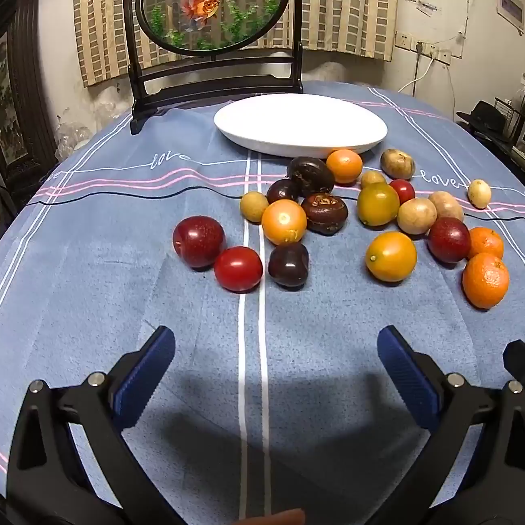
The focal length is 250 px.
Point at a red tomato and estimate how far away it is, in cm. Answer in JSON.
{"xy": [239, 269], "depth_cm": 15.9}
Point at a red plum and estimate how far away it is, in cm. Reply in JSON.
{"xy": [199, 241], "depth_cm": 16.6}
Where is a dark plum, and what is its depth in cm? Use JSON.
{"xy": [288, 265], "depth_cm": 16.3}
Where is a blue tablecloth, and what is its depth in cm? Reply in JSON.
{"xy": [73, 307], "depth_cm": 15.4}
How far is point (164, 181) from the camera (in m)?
0.259
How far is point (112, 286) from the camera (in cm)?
16.7
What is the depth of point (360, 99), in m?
0.460
